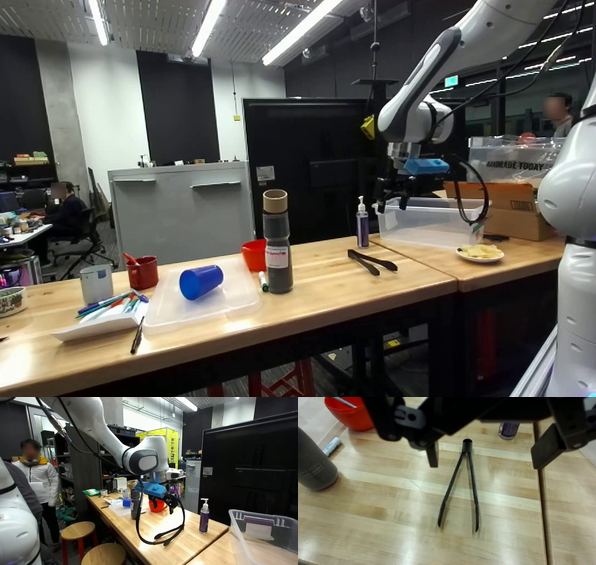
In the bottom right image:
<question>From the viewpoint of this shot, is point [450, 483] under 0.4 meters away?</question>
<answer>Yes</answer>
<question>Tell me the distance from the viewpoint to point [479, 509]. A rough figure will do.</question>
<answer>Roughly 30 centimeters</answer>
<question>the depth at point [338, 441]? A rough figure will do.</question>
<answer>Roughly 38 centimeters</answer>
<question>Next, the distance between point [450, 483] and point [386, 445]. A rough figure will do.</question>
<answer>Roughly 18 centimeters</answer>
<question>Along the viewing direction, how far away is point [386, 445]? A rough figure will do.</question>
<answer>Roughly 38 centimeters</answer>
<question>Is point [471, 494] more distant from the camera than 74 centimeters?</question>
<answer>No</answer>
